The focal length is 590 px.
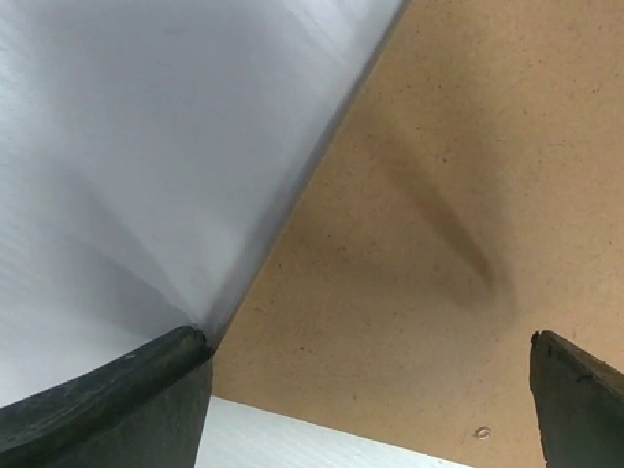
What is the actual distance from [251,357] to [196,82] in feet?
0.238

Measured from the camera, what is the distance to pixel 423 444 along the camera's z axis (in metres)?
0.186

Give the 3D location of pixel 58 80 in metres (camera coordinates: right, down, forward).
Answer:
(-0.048, -0.029, 0.121)

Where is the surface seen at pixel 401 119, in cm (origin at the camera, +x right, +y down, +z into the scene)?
(2.0, -2.5, 12.9)

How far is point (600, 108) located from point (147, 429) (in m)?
0.118

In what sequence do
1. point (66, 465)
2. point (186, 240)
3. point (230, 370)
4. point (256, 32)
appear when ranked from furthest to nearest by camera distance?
point (230, 370) → point (186, 240) → point (256, 32) → point (66, 465)

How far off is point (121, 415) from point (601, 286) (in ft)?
0.415

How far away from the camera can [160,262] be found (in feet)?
0.469

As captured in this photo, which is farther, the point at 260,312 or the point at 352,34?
the point at 260,312

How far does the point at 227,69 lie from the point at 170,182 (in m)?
0.028

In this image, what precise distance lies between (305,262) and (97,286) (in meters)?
0.048

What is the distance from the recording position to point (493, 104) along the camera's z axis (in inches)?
5.04

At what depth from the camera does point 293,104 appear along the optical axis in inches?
5.05

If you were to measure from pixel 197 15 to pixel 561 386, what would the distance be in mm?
102

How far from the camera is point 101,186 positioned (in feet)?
0.435

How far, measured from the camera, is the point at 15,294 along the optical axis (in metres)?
0.143

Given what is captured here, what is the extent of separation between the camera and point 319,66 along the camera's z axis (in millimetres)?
125

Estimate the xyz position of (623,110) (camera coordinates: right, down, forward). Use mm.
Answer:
(72, -29, 131)

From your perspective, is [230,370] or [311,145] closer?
[311,145]

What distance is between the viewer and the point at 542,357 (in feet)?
0.427

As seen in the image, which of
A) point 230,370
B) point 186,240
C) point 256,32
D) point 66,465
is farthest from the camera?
point 230,370

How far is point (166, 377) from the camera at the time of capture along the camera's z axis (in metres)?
0.122

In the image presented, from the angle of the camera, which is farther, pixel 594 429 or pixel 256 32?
pixel 256 32
